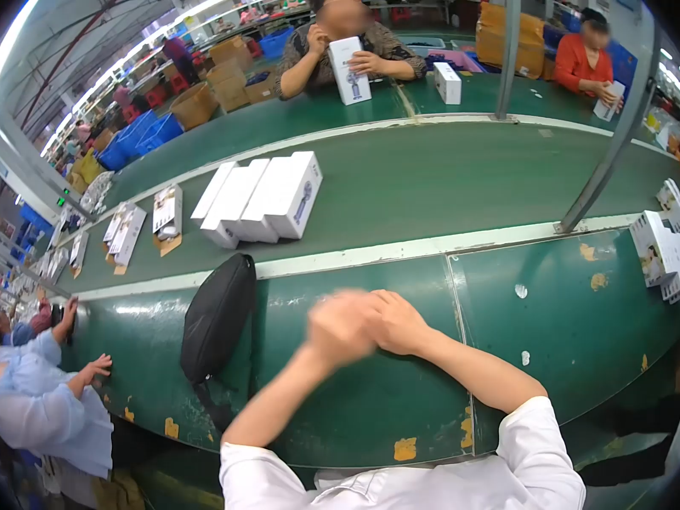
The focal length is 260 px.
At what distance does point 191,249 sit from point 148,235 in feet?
0.903

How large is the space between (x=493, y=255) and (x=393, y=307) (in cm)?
25.5

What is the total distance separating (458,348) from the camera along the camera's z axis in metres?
0.383

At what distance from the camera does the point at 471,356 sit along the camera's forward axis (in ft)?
1.215

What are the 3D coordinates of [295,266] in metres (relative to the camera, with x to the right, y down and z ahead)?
(-0.098, 0.025, 0.571)

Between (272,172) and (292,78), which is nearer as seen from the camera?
(272,172)

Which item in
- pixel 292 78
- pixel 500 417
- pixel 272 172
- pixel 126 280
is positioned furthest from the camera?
pixel 292 78

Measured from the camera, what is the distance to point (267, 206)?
1.776 feet

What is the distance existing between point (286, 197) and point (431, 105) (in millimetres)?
744

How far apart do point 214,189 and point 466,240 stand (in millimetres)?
619

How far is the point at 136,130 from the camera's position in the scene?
2637 millimetres

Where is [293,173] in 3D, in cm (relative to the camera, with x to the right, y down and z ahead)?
(-10.5, -18.5, 57.1)

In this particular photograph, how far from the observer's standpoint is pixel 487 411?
34.6 cm

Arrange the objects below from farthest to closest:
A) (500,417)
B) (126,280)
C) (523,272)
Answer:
(126,280) > (523,272) > (500,417)

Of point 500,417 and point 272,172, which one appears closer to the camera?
point 500,417

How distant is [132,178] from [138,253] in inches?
28.10

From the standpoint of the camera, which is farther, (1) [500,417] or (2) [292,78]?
(2) [292,78]

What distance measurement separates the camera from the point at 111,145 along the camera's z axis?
2.706 meters

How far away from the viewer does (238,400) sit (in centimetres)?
45.4

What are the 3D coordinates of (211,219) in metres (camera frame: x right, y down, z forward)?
(-0.307, -0.087, 0.571)

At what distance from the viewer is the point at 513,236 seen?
1.630 ft

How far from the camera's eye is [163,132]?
2.324 meters

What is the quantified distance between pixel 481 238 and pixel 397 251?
195mm
